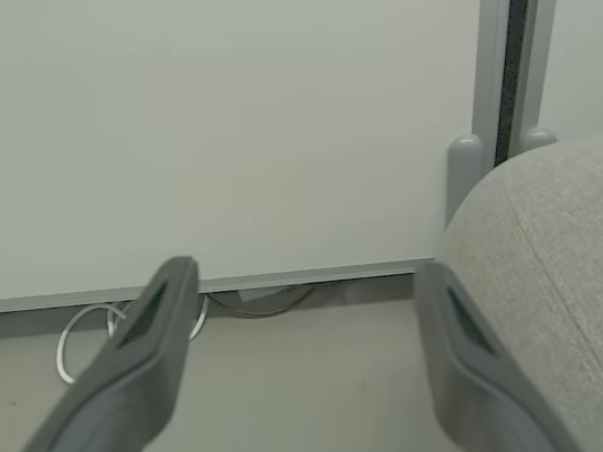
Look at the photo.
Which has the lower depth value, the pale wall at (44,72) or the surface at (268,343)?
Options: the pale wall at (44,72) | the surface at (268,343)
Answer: the pale wall at (44,72)
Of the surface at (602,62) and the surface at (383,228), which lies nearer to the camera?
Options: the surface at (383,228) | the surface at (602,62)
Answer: the surface at (602,62)
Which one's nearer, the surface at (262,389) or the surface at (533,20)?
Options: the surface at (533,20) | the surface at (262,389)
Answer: the surface at (533,20)
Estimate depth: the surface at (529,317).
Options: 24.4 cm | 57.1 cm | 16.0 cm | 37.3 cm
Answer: 24.4 cm
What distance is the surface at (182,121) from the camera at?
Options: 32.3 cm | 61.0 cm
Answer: 61.0 cm
